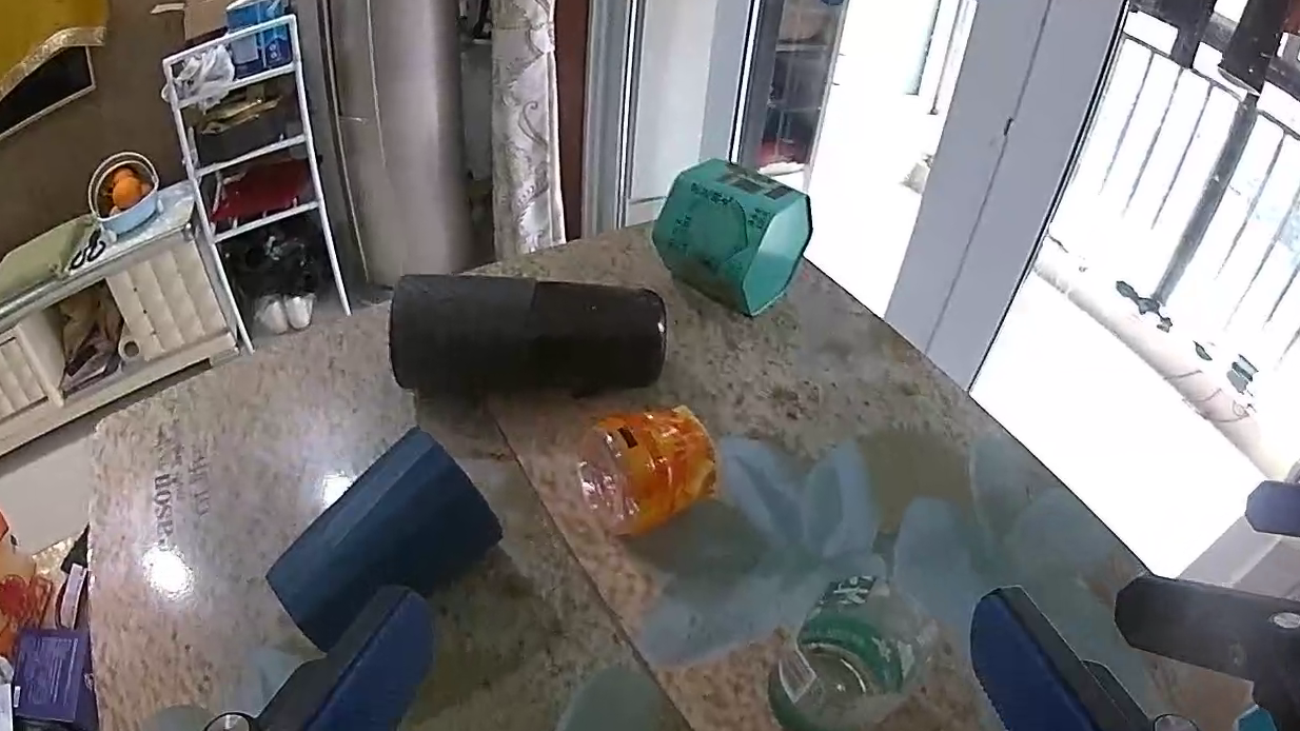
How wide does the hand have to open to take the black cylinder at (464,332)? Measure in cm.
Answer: 6.8 centimetres
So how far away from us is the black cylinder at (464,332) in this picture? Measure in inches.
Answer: 14.5 inches
